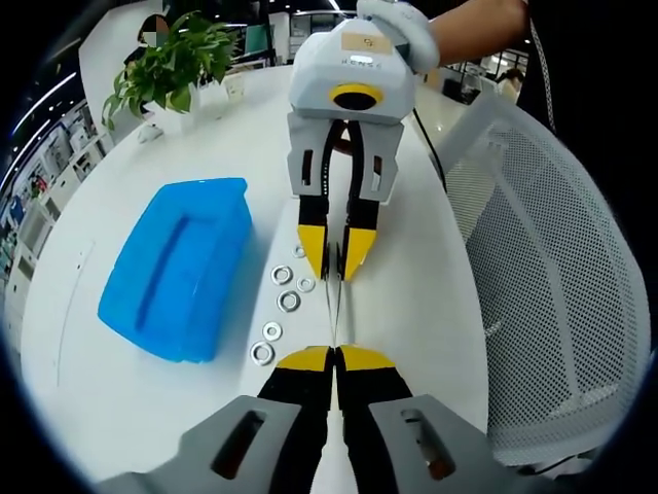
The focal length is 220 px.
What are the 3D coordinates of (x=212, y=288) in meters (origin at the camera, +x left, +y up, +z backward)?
(0.093, -0.031, -0.145)

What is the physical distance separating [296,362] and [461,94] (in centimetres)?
540.0

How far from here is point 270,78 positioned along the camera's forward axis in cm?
75.9

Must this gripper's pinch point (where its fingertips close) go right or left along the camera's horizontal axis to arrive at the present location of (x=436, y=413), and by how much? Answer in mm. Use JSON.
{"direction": "right", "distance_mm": 27}

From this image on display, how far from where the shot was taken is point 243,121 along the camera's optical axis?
0.404 metres

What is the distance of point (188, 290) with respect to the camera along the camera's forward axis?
0.170m

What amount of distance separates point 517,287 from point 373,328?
17.8 centimetres

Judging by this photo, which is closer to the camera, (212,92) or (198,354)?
(198,354)

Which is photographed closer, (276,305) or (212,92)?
(276,305)

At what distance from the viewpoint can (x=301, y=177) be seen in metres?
0.149

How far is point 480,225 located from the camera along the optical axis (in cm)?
25.0

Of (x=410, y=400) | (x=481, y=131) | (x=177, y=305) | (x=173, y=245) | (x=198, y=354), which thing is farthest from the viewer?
(x=481, y=131)

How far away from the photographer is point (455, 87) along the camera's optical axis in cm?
319.8

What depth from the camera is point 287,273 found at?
0.189 metres

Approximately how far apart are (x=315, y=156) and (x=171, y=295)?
0.185 meters

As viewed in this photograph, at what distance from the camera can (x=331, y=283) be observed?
18.4cm

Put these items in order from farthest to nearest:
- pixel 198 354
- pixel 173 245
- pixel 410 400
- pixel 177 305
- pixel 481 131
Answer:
pixel 481 131 → pixel 173 245 → pixel 177 305 → pixel 198 354 → pixel 410 400

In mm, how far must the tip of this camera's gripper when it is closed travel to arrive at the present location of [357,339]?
44

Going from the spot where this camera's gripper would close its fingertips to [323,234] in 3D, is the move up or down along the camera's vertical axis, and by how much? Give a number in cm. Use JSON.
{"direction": "up", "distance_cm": 6.9}

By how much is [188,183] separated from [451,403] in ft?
1.054

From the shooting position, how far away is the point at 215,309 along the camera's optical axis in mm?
150

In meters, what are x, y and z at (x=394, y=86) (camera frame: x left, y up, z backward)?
(-0.028, 0.075, -0.078)

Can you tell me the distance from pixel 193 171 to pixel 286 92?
46.6cm

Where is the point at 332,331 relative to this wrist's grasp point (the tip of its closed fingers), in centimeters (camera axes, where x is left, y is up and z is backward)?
(0.4, -0.6, -4.4)

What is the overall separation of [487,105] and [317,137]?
27.6 cm

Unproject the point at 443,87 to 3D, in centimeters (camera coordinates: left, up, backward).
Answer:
(-241.4, 350.8, -335.0)

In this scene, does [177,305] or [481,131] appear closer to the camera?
[177,305]
